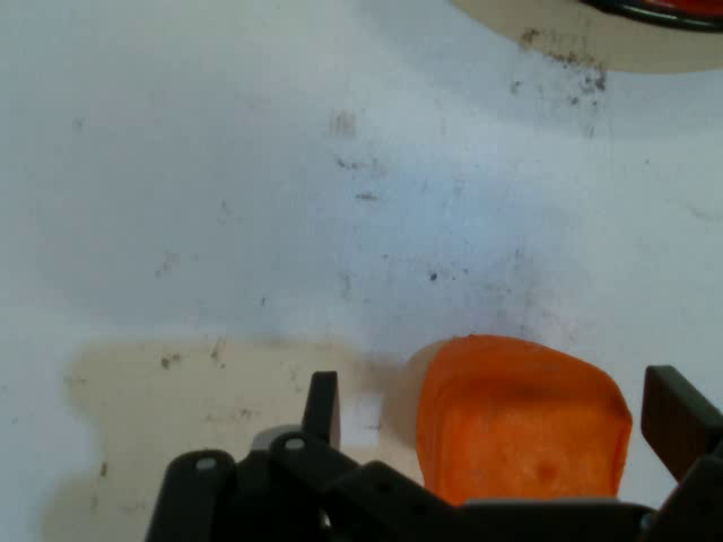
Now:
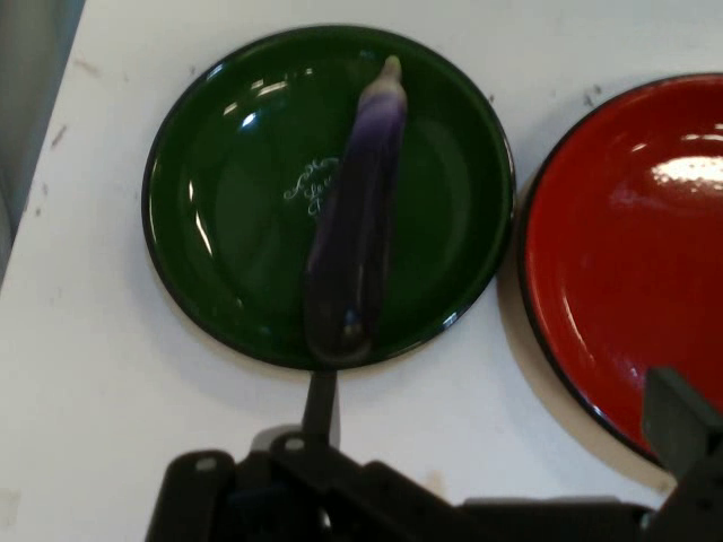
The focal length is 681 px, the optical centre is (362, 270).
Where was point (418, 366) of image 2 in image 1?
out of view
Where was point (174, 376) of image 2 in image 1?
out of view
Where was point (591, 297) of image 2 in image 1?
out of view
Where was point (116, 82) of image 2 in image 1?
out of view
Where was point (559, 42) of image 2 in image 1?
out of view
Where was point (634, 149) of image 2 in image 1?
out of view
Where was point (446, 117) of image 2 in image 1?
out of view
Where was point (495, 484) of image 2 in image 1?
[272, 25]
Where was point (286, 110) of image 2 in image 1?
out of view
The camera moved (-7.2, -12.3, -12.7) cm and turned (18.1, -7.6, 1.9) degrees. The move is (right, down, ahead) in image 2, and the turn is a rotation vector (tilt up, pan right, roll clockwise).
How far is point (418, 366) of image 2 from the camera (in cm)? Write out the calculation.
Match in image 1: out of view, so can't triangulate
Depth by eye ~ 39.8 cm
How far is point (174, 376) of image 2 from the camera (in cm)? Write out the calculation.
Match in image 1: out of view, so can't triangulate
Depth by eye ~ 40.5 cm
